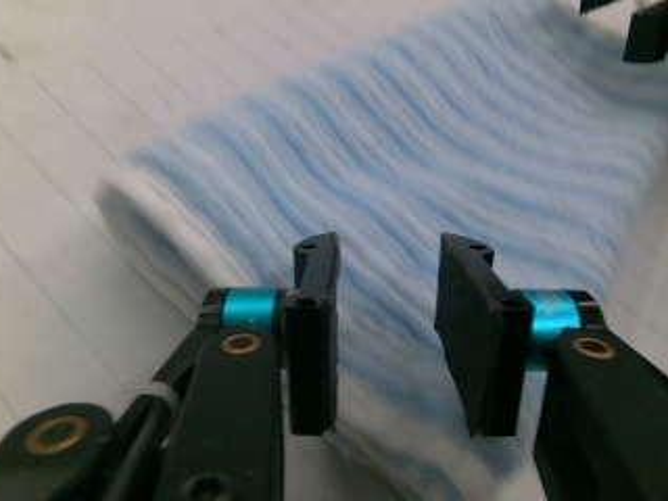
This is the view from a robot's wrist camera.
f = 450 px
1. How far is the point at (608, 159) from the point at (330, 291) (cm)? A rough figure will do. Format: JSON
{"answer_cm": 20}
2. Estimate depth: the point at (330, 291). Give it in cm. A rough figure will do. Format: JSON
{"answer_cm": 8}
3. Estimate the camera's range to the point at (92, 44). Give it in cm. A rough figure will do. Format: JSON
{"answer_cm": 19}
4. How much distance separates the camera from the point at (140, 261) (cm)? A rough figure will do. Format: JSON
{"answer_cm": 12}
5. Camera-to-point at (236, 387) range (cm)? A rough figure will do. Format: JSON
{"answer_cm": 6}
